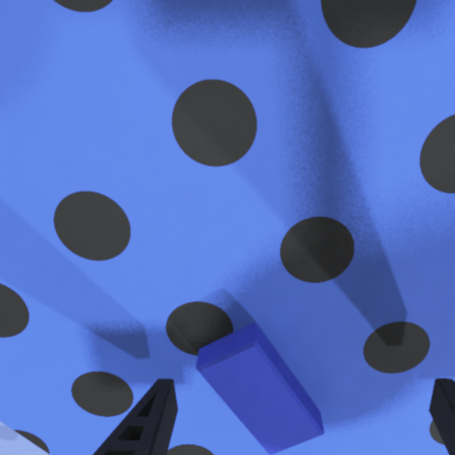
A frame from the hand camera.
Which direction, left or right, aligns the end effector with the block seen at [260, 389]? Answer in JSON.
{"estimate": "left"}

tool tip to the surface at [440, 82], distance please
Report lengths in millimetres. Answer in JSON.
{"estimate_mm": 107}

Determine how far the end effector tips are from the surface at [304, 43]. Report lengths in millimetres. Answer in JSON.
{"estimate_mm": 111}

